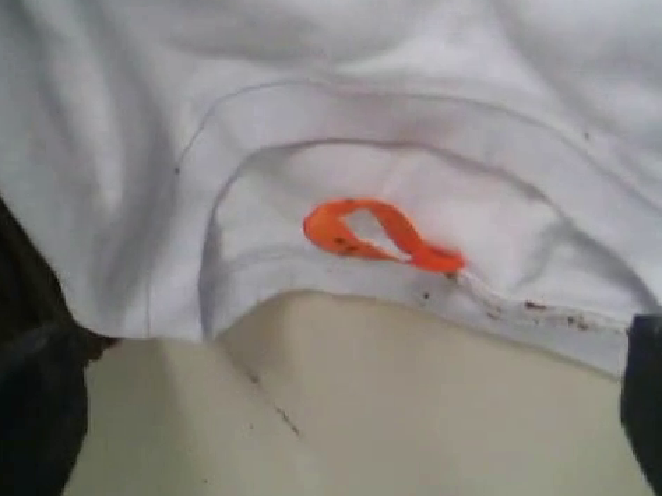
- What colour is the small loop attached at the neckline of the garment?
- Orange
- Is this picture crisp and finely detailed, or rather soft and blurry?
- Rather soft and blurry
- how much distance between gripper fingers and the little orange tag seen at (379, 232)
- 3.7 inches
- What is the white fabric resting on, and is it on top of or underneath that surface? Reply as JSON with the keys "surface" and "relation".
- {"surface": "cream-coloured flat surface", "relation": "on top of"}
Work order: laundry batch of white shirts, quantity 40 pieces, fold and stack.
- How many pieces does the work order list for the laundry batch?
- 40 pieces
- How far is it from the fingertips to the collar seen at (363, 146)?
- 3.7 inches
